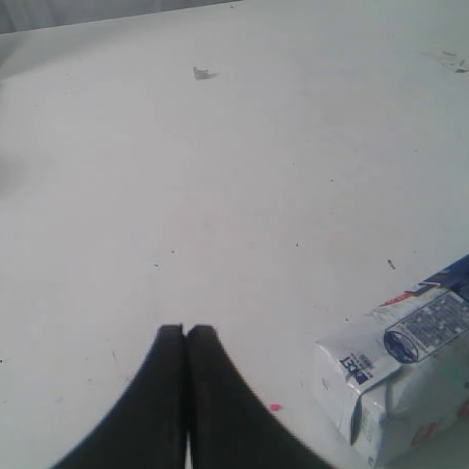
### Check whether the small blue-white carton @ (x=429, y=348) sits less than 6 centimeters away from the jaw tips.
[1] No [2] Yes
[1] No

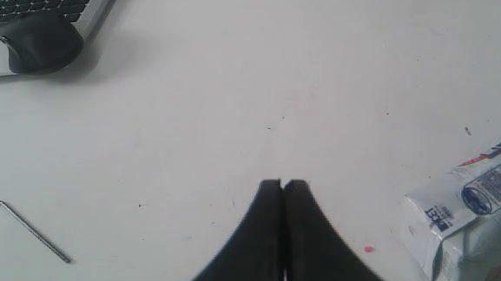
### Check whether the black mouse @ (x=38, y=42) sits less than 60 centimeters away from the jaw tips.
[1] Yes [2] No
[1] Yes

